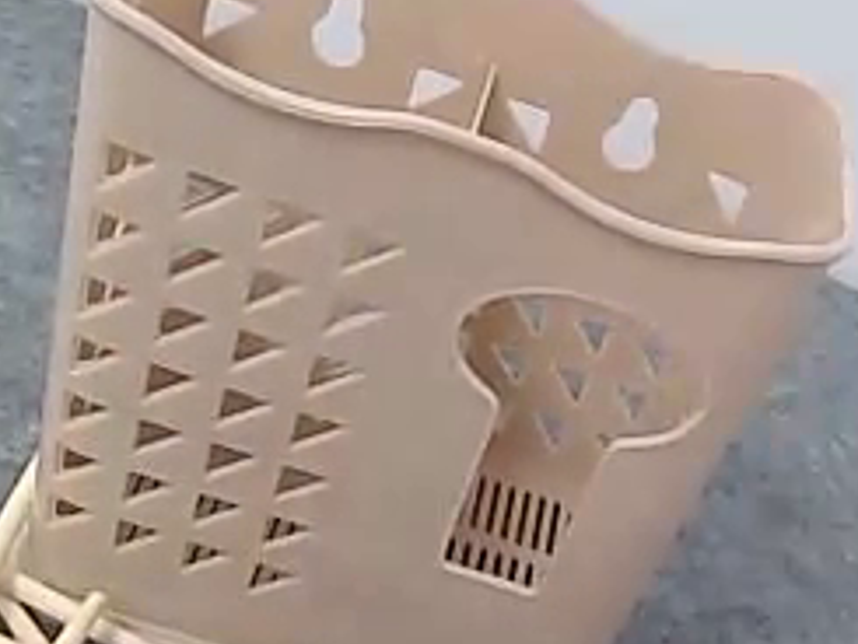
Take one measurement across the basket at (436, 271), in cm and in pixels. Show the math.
True size ≈ 13.5 cm
Edges: (71, 209), (715, 455)
Size in pixels = √((715 − 71)² + (455 − 209)²) = 689 px
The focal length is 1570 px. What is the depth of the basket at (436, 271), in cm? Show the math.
Distance from the camera = focal length × true size ÷ size in pixels = 1570 × 13.5 ÷ 689 = 30.8 cm
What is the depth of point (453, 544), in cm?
37.7
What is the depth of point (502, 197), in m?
0.28
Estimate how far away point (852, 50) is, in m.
0.56
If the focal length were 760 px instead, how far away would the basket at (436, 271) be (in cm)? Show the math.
Distance from the camera = focal length × true size ÷ size in pixels = 760 × 13.5 ÷ 689 = 14.9 cm
